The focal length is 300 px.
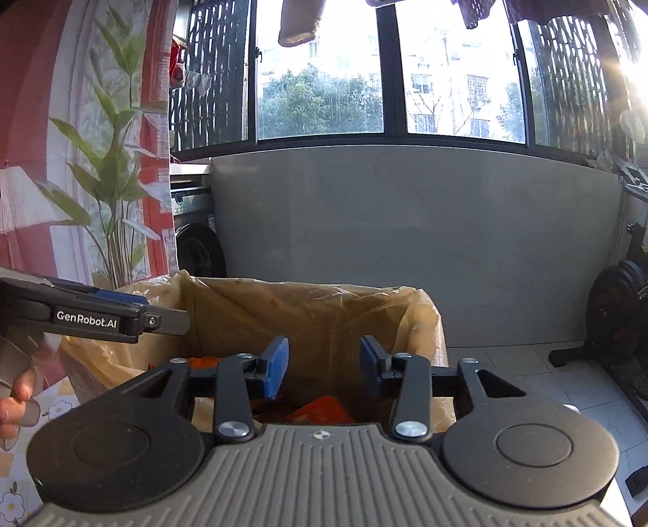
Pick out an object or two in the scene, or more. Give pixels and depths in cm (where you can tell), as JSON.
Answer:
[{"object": "flower-pattern cloth", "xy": [57, 410]}, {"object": "box", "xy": [324, 316], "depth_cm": 29.2}, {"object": "red-orange packet", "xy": [324, 410]}]

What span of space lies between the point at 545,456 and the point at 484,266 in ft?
4.752

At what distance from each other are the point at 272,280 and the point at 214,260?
12.27 inches

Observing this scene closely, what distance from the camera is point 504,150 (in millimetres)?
1208

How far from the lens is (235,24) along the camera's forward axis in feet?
4.296

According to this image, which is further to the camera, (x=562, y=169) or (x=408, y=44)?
(x=408, y=44)

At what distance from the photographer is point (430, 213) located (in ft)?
4.174

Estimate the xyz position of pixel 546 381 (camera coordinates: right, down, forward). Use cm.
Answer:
(102.1, 51.5, 102.2)

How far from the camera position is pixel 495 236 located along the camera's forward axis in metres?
1.239

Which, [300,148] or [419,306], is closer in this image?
[419,306]

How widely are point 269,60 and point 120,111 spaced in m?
1.090

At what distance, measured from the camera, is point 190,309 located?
1.122 feet

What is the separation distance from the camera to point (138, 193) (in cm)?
64.5

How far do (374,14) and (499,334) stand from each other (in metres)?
1.819

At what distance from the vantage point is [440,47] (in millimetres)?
1157

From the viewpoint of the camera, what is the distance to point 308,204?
53.73 inches

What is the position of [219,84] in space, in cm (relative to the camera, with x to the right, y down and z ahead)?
(-59.0, -105.5, 144.3)

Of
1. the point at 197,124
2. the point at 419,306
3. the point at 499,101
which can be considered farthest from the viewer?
the point at 197,124
